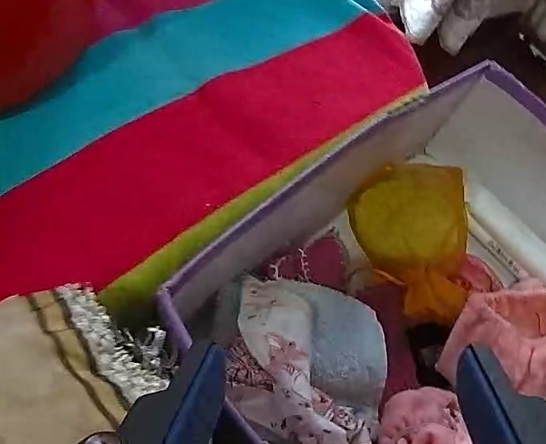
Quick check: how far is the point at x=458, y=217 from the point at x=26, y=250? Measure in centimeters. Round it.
They're about 30cm apart.

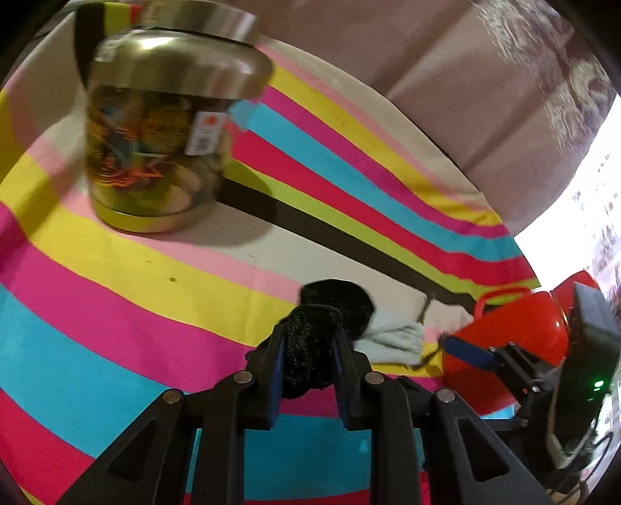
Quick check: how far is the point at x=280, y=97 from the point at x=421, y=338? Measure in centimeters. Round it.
They're about 40cm apart.

